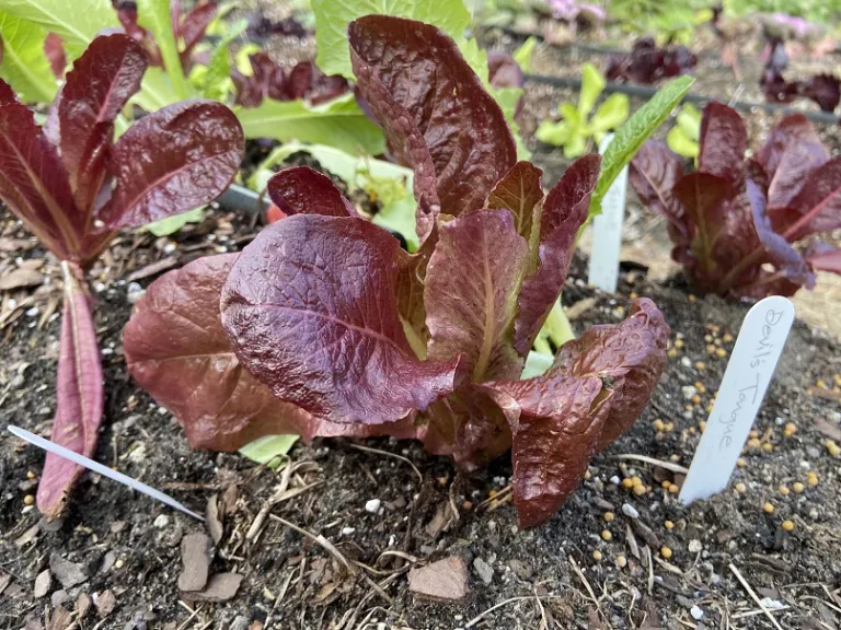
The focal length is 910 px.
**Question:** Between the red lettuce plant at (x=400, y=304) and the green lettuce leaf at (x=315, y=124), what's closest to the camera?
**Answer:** red lettuce plant

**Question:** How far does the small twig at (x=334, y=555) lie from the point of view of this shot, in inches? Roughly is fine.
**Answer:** 13

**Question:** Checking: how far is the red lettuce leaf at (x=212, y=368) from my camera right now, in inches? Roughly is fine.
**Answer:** 14

